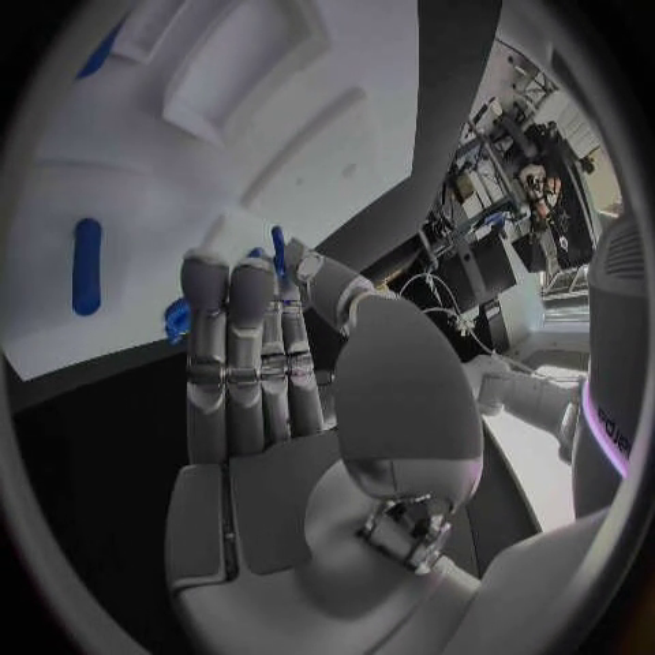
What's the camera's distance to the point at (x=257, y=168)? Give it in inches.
Approx. 4.2 inches
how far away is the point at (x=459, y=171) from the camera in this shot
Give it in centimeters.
Approx. 80.3 centimeters
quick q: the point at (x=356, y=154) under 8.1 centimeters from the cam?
No
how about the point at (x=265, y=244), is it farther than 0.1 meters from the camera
Yes
